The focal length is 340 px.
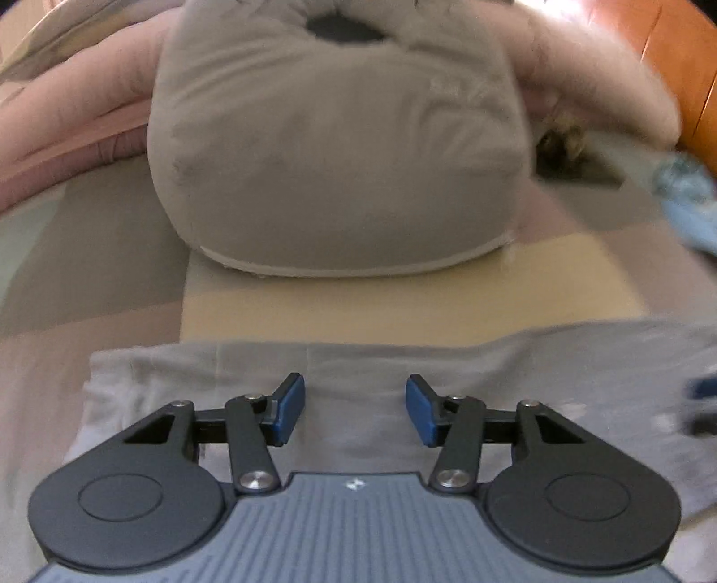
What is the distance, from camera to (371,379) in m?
0.172

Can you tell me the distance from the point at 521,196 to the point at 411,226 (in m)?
0.093

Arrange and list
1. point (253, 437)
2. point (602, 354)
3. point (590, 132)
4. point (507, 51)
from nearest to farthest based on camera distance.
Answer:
point (253, 437) < point (602, 354) < point (507, 51) < point (590, 132)

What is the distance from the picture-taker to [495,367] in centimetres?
17.8

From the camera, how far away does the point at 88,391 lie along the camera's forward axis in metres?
0.159

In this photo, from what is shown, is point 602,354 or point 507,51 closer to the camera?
point 602,354

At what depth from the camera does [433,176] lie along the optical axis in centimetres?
19.5

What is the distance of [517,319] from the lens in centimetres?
19.8

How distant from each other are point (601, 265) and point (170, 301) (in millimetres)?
338

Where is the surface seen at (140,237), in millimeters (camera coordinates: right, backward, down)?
(-189, -247, -56)

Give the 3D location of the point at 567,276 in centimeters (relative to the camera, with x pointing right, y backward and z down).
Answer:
(16.5, -22.1, -1.9)

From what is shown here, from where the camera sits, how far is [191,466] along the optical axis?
0.060 meters

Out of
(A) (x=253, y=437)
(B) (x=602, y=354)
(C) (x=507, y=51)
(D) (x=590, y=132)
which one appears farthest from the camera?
(D) (x=590, y=132)

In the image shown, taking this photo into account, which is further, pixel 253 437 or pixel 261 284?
pixel 261 284

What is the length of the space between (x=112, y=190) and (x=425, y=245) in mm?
357

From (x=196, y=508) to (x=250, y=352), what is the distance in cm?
13.4

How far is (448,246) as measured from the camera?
8.35 inches

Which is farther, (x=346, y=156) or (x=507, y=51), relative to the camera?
(x=507, y=51)

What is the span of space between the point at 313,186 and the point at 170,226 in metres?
0.147

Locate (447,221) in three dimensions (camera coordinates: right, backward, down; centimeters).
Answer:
(6.0, -20.5, -5.1)

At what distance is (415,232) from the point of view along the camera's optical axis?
205 mm

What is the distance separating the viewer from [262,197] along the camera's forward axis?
0.638ft

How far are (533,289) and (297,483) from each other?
0.211 m
